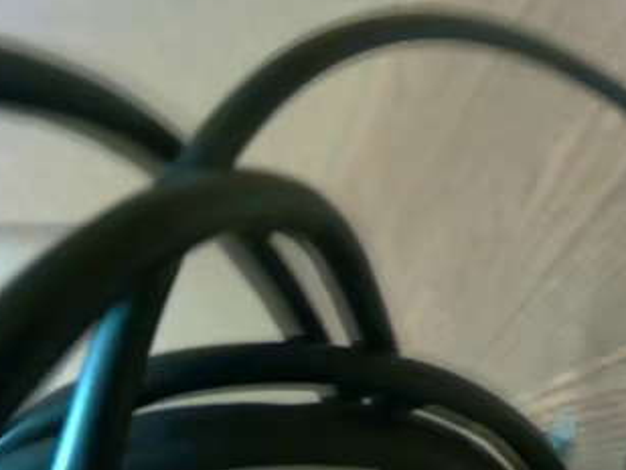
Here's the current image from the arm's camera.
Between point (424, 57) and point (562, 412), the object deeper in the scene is point (424, 57).
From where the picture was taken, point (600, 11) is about 32.0 centimeters away.
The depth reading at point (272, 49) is 64.8 centimeters.
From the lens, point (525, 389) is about 39.5 centimeters away.
